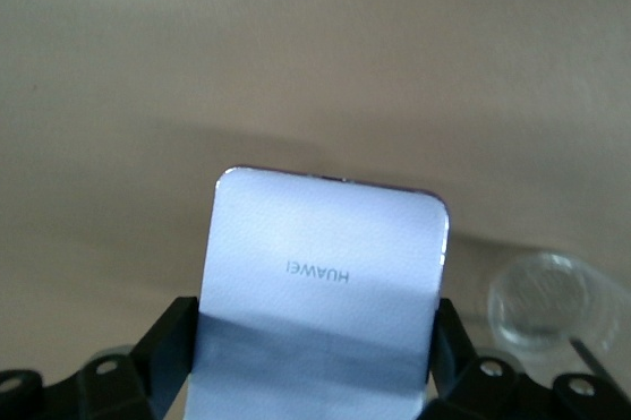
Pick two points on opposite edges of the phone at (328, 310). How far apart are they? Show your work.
Actual span ≈ 7.3 cm
Edges: (201, 293), (432, 324)
Span in the image = √((432 − 201)² + (324 − 293)²) = 233 px
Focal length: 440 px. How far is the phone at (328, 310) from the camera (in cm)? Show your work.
Distance = focal length × actual span / span in the image = 440 × 7.3 / 233 = 13.8 cm
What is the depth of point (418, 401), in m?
0.132
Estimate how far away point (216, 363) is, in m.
0.138
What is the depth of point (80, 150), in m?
0.212
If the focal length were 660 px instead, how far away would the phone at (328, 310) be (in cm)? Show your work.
Distance = focal length × actual span / span in the image = 660 × 7.3 / 233 = 20.7 cm
